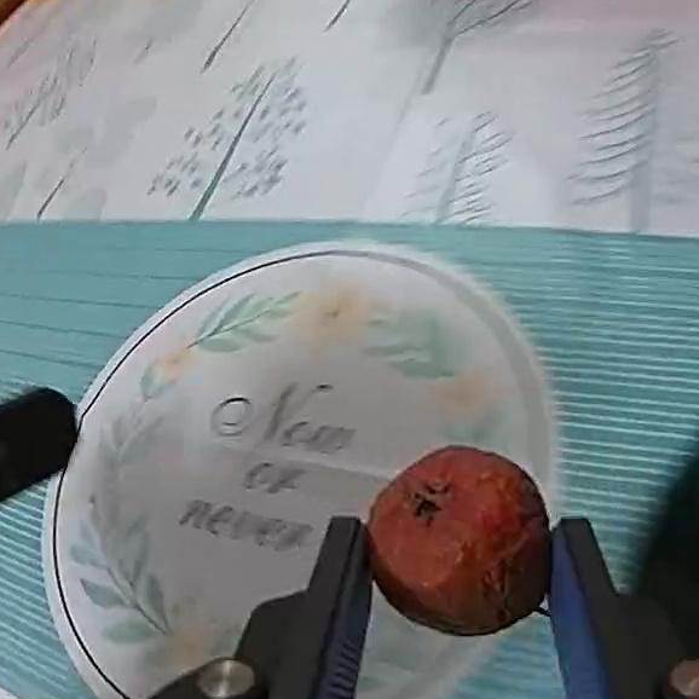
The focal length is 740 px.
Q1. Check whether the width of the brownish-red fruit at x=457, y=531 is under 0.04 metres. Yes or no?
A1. yes

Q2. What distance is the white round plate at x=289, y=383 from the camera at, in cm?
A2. 27.1 centimetres

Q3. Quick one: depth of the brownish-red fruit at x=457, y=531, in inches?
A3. 4.3 inches

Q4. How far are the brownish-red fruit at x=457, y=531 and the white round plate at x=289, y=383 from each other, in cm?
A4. 17.3 centimetres

